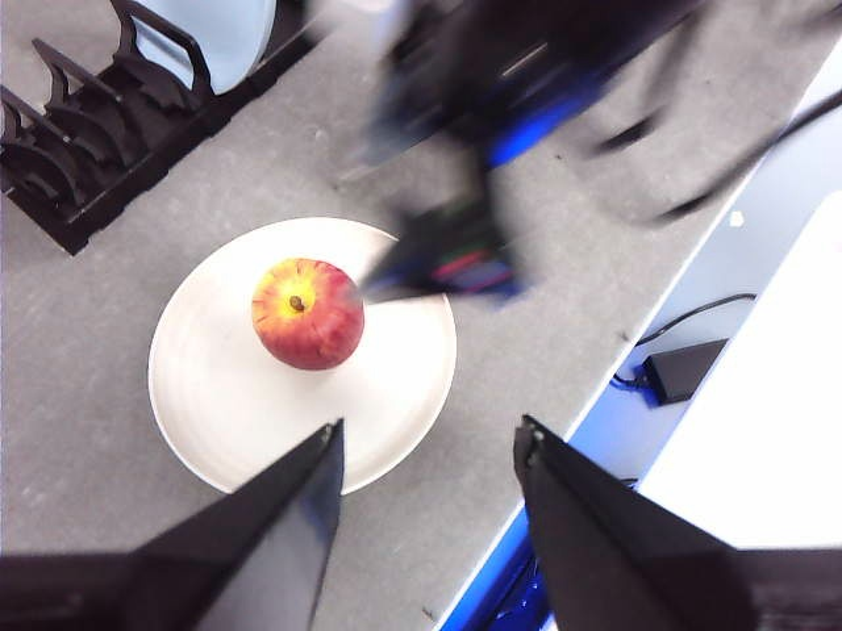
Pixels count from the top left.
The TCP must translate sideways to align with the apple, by 0.07 m left.
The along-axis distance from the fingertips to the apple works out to 0.21 m.
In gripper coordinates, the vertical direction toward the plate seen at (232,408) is down.
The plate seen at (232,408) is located 0.29 m from the end effector's fingertips.
